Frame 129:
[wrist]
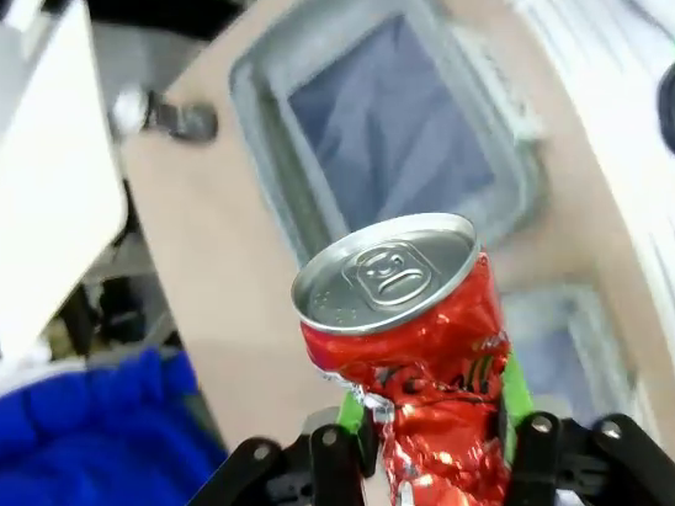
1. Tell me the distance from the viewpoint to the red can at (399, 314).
106 mm.
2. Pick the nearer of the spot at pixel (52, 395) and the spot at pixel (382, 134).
The spot at pixel (382, 134).
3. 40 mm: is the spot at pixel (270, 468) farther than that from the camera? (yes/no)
Yes.
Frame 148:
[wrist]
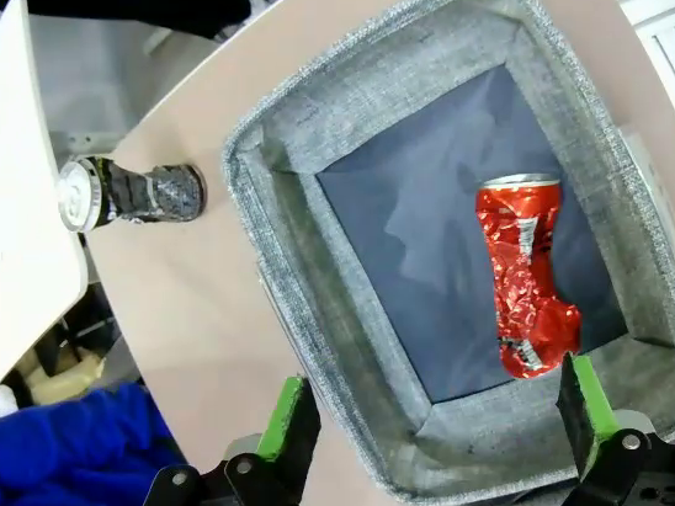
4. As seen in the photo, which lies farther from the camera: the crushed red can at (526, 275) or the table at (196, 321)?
The table.
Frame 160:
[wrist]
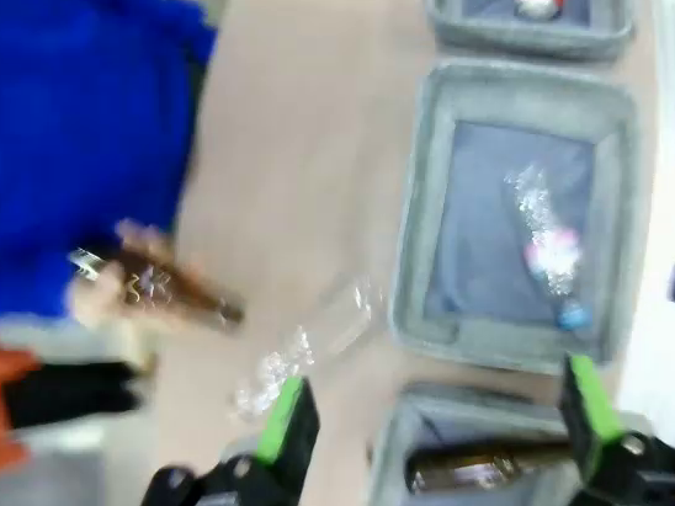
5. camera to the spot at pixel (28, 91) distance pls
367 mm.
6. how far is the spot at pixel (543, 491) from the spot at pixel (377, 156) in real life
438 mm.
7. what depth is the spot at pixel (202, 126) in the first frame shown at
547 mm.
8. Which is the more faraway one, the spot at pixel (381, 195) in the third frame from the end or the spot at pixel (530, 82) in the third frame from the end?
The spot at pixel (381, 195) in the third frame from the end.
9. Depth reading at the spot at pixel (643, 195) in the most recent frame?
415 mm.
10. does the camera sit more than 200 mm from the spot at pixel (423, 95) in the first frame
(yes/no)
Yes.
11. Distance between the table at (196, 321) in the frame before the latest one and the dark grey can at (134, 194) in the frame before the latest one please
147 mm.
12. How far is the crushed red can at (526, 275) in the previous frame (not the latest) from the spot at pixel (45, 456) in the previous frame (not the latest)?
608 mm.
